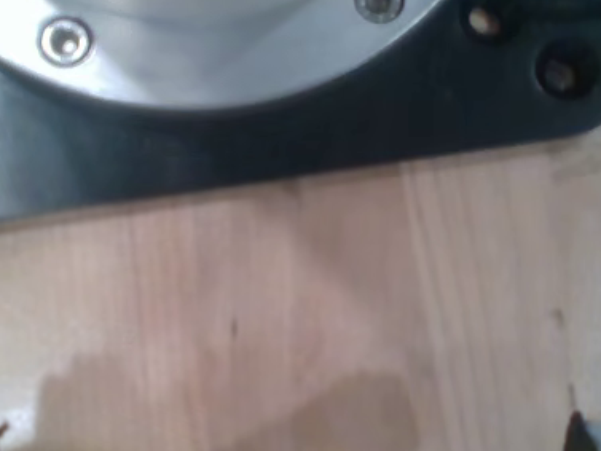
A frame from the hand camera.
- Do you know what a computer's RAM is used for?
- RAM temporarily holds the data and programs that a computer is currently using.
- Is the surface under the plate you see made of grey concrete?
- No, the surface looks like light-coloured wood with visible grain.
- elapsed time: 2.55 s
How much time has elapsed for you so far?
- 2.55 seconds have elapsed.
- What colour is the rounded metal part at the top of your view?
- It is silver.
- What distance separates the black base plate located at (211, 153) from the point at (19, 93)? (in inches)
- My estimate is 1.3 inches.
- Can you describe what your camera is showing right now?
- I see a slightly blurry close-up of a rounded silver metal part with screws fixed on a dark plate, resting on a pale wooden surface with some shadows.
